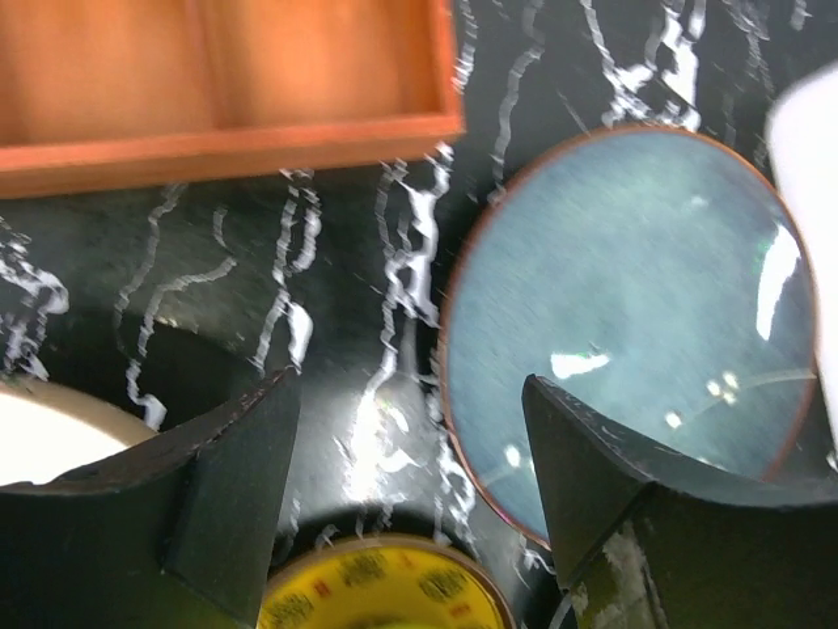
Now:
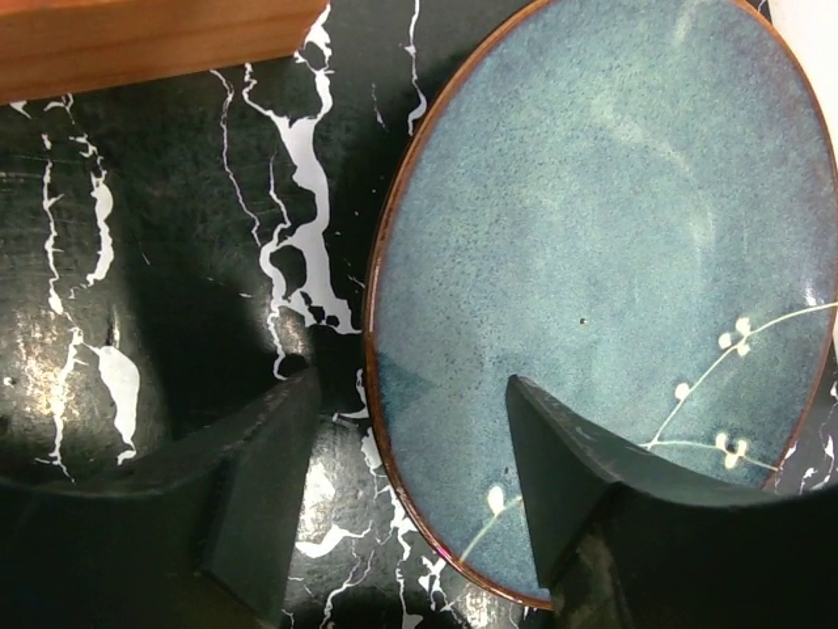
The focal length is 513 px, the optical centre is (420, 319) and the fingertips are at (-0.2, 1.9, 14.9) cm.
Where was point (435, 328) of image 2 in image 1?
[489, 329]
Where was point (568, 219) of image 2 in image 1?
[590, 276]
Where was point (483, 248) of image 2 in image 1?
[527, 285]
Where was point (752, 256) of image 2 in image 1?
[739, 327]
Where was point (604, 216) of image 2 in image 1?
[618, 279]
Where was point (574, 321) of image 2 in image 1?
[587, 347]
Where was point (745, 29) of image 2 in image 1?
[733, 168]
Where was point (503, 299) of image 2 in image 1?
[537, 321]
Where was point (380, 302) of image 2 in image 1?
[455, 306]
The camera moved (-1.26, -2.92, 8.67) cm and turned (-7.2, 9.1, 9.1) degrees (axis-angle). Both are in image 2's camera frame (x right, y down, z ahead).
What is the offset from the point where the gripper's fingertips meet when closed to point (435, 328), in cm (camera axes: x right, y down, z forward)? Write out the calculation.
In image 1: (489, 329)
Lens distortion: small
Without the rotation = (489, 329) rotated by (7.2, -9.1, -9.1) degrees = (403, 260)
Parallax in y = 260 - 328 = -68 px
Pixels from centre = 260 - 319 = -59 px
Depth = (focal length * move down - pixels from centre * move ahead) / parallax = (513 * (-2.92) - (-59) * 8.67) / (-68) = (-1497.96 - (-511.53)) / (-68) = -986.43 / (-68) = 14.5 cm
Right of the camera = (x - centre x) * depth / focal length = (435 - 420) * 14.5 / 513 = 0.4 cm
Down from the camera = (y - centre y) * depth / focal length = (328 - 319) * 14.5 / 513 = 0.3 cm
Offset = (right, down, depth) - fingertips = (0.4, 0.3, 14.5) - (-0.2, 1.9, 14.9) = (0.6, -1.6, -0.4) cm
Between the fingers? maybe
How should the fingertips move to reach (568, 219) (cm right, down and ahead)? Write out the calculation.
In image 1: (590, 276)
Lens distortion: small
Without the rotation = (590, 276) rotated by (7.2, -9.1, -9.1) degrees = (493, 193)
Parallax in x = 493 - 568 = -75 px
Pixels from centre = 493 - 420 = 73 px
Depth = (focal length * move right - pixels from centre * move ahead) / parallax = (513 * (-1.26) - 73 * 8.67) / (-75) = (-646.38 - 632.91) / (-75) = -1279.29 / (-75) = 17.1 cm
Right of the camera = (x - centre x) * depth / focal length = (568 - 420) * 17.1 / 513 = 4.9 cm
Down from the camera = (y - centre y) * depth / focal length = (219 - 319) * 17.1 / 513 = -3.3 cm
Offset = (right, down, depth) - fingertips = (4.9, -3.3, 17.1) - (-0.2, 1.9, 14.9) = (5.1, -5.2, 2.2) cm
Between the fingers? no
